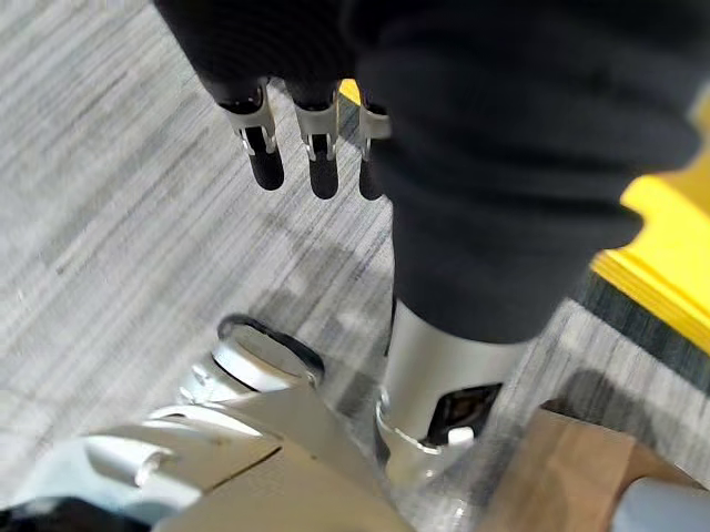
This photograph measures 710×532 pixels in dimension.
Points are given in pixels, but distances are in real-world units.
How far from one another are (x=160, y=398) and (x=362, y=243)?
392mm

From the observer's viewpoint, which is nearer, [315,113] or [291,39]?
[291,39]

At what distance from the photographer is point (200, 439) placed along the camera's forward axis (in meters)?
0.18

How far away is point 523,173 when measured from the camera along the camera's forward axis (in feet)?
0.20

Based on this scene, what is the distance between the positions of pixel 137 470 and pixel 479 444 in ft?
1.70

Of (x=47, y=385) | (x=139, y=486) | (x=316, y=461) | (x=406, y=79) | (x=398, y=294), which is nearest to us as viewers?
(x=406, y=79)

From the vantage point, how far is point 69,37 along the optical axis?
59.6 cm

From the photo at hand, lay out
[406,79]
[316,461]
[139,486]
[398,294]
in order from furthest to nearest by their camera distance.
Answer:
[316,461]
[139,486]
[398,294]
[406,79]

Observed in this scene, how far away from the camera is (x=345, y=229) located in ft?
1.91

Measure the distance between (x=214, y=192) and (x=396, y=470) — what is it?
0.55 m

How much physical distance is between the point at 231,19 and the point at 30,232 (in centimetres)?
67.8

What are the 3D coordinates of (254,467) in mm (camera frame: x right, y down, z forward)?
(-56, 97, 168)

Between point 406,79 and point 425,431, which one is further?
point 425,431

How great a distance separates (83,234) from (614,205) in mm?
688

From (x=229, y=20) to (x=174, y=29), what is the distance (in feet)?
0.06

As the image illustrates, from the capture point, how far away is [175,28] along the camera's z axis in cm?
7.8

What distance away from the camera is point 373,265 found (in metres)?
0.57

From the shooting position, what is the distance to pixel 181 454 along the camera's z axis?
0.16 meters

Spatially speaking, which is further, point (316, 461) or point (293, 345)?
point (293, 345)

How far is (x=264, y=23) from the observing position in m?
0.07

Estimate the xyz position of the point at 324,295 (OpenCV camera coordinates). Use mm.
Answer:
(-68, 33, 552)

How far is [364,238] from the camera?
58.3cm

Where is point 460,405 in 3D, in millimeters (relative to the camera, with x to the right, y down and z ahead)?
(29, 39, 102)
